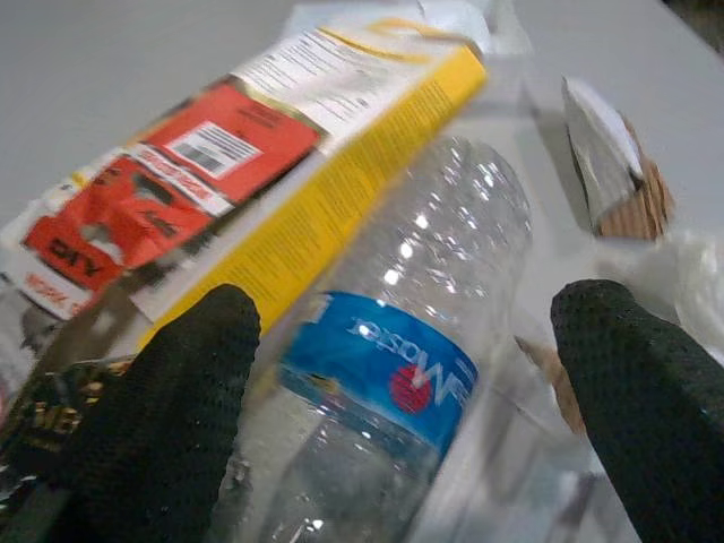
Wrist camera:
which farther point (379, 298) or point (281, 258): Point (281, 258)
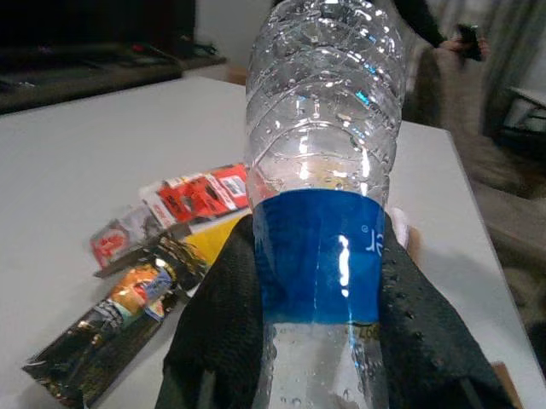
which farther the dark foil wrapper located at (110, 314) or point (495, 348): Point (495, 348)
